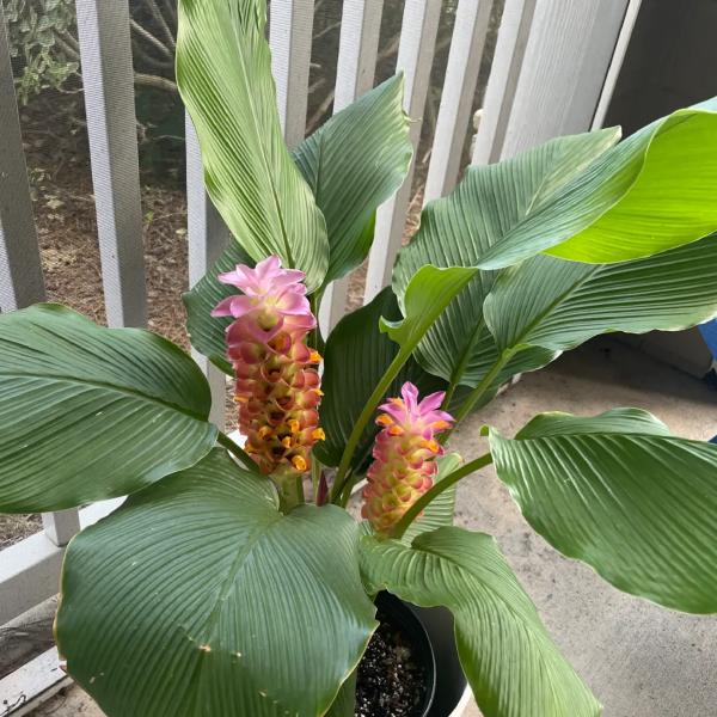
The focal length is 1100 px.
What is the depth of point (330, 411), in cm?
101.3
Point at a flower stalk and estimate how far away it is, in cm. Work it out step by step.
Location: (275, 369)
Edges: (261, 262), (292, 503)
Apparent span = √((292 - 261)² + (503 - 262)²) = 243 px
Actual span ≈ 18.1 cm
Distance from the camera = focal length · actual span / apparent span = 1100 · 18.1 / 243 = 81.9 cm
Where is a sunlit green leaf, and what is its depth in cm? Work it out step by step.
Location: (214, 600)
Edges: (61, 607), (365, 593)
Apparent span = √((365 - 61)² + (607 - 593)²) = 304 px
Actual span ≈ 20.2 cm
Distance from the camera = focal length · actual span / apparent span = 1100 · 20.2 / 304 = 73.1 cm
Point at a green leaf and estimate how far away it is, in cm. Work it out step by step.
Location: (475, 237)
Edges: (427, 368), (551, 141)
Apparent span = √((551 - 427)² + (368 - 141)²) = 259 px
Actual span ≈ 23.3 cm
Distance from the camera = focal length · actual span / apparent span = 1100 · 23.3 / 259 = 99.0 cm
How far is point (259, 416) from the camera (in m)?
0.846
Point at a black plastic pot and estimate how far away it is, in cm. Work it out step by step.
Location: (415, 639)
Edges: (390, 593), (430, 712)
Apparent span = √((430 - 390)² + (712 - 593)²) = 126 px
Actual span ≈ 12.0 cm
Distance from the camera = focal length · actual span / apparent span = 1100 · 12.0 / 126 = 104.8 cm
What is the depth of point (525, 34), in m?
1.318
